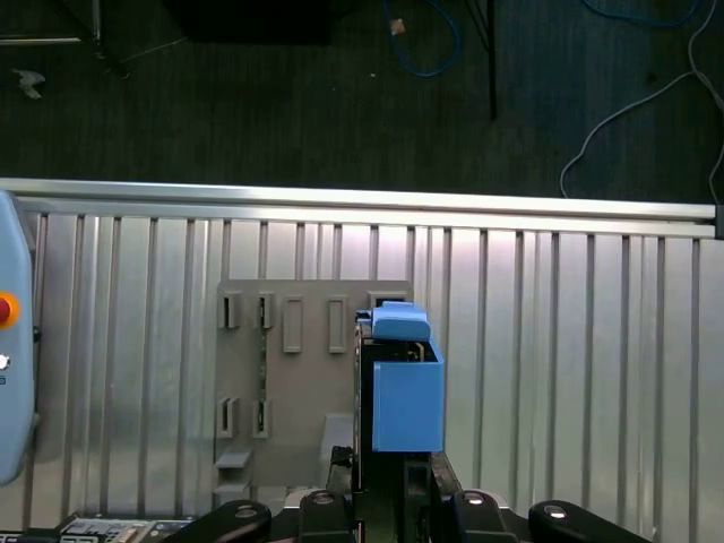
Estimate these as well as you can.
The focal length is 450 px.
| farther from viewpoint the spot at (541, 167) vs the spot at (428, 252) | the spot at (541, 167) |
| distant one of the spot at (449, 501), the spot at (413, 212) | the spot at (413, 212) |
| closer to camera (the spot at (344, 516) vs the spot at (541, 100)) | the spot at (344, 516) |
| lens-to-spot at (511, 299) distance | 48.6 cm |
